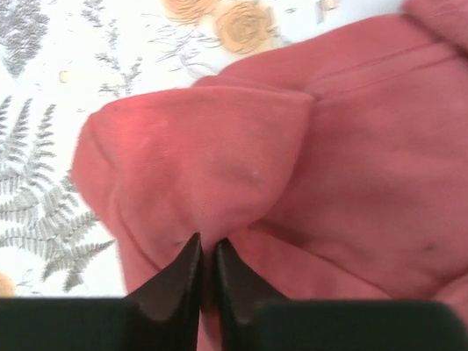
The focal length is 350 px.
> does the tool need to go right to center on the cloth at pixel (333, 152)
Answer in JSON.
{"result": true}
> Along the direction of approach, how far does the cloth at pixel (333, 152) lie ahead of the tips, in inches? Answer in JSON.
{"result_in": 1.0}
